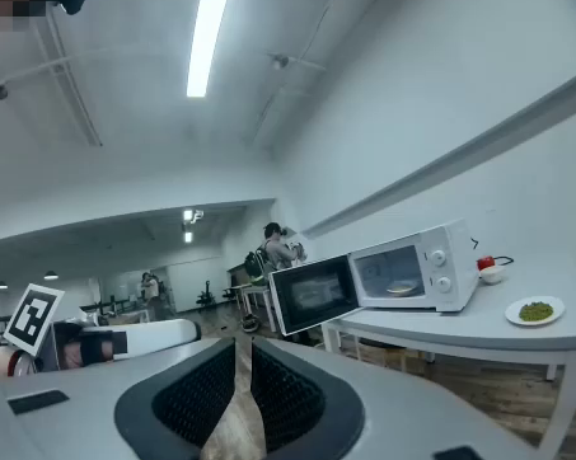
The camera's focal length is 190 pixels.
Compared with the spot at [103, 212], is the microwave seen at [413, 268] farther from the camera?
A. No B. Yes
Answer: A
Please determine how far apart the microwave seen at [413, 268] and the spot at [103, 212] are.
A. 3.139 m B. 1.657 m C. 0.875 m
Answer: A
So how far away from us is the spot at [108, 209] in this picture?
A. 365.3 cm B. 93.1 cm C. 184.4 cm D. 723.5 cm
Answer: C
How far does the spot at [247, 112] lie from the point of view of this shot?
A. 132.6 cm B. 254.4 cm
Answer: B
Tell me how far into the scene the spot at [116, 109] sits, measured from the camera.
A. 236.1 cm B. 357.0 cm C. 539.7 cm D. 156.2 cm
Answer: D
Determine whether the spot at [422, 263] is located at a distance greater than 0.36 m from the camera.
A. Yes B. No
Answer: A
